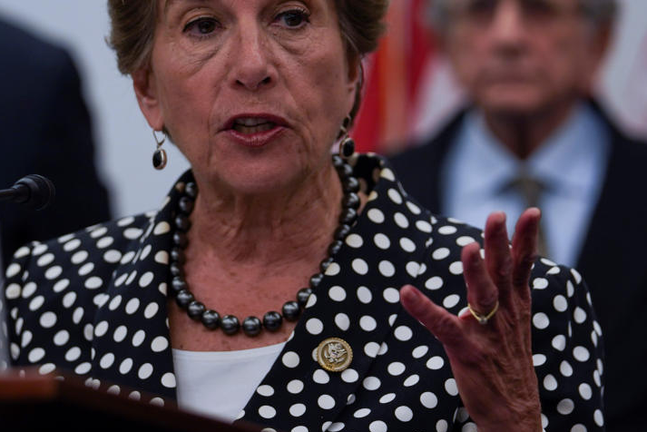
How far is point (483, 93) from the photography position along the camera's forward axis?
8.96 m

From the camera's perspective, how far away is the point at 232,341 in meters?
4.64

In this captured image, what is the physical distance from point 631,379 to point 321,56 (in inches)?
113

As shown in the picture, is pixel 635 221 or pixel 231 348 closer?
pixel 231 348

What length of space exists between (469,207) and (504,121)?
0.41 meters

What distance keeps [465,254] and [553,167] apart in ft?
17.7

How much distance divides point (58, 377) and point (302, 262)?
225 centimetres

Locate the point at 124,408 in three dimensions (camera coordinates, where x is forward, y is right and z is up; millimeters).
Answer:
(2696, -171, -166)

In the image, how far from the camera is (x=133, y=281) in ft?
15.8

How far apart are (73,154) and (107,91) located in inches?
135

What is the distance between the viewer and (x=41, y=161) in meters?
7.31

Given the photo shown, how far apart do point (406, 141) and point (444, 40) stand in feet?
2.68

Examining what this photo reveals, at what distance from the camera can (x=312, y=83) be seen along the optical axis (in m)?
4.61

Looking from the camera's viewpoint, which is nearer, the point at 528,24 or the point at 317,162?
the point at 317,162

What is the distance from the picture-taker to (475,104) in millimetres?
9115

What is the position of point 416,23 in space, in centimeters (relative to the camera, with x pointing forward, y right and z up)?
(1049, 31, 64)

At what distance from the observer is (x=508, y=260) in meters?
3.49

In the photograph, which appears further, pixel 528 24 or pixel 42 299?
pixel 528 24

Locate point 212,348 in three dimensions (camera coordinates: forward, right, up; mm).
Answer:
(4648, -164, -195)

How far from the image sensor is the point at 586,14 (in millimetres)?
9243

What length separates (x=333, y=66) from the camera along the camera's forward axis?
4.69 meters
